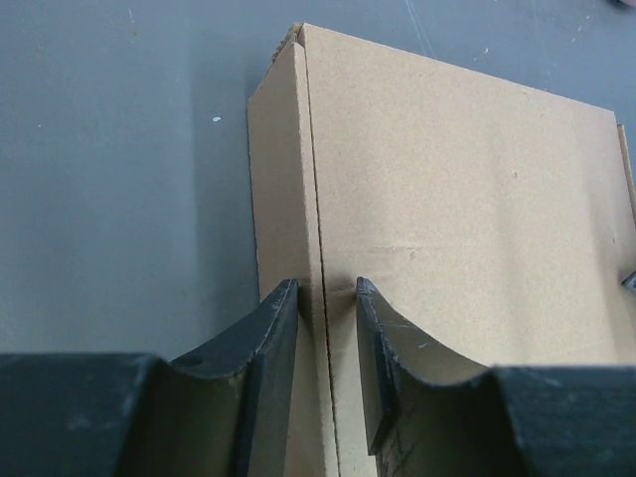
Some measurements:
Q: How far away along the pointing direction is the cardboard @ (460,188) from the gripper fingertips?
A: approx. 56 mm
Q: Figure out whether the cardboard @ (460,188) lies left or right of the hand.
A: right
